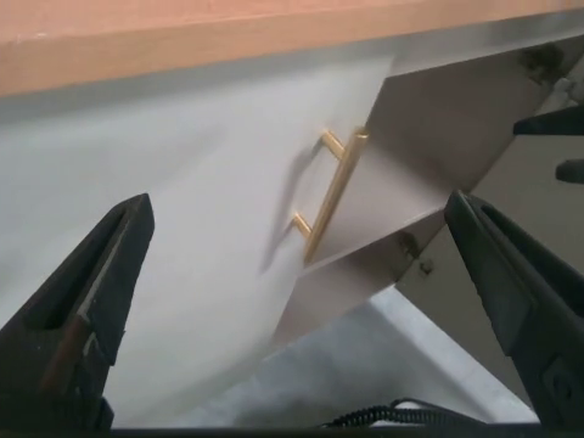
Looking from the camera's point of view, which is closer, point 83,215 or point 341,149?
point 83,215

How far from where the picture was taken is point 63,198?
0.183 meters

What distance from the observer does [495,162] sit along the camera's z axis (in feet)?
2.113

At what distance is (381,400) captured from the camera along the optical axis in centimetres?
84.9

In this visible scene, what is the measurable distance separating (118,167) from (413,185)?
589mm

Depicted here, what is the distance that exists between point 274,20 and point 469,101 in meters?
0.588

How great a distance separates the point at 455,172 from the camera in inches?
27.85

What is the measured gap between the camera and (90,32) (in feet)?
0.373

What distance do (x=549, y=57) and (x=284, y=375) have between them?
70.5cm

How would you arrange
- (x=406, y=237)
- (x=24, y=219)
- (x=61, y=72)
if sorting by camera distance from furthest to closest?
(x=406, y=237), (x=24, y=219), (x=61, y=72)

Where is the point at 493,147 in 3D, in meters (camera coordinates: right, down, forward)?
(0.320, -0.113, 0.639)

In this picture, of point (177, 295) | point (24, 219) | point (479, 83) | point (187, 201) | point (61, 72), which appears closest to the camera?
point (61, 72)

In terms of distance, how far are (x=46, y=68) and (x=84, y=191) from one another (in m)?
0.082

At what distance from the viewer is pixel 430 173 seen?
730 millimetres

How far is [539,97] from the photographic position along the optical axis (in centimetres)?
56.1

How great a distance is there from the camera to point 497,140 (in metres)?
0.632

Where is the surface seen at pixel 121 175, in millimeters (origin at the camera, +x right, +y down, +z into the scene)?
(-86, -22, 194)

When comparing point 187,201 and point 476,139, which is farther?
point 476,139

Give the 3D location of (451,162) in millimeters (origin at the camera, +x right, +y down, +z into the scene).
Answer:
(282, -100, 708)

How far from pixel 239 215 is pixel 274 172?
4.3 cm

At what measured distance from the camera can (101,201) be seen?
19.8 centimetres

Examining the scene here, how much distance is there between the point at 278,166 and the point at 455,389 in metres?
0.866

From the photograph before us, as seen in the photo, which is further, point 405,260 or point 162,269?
point 405,260
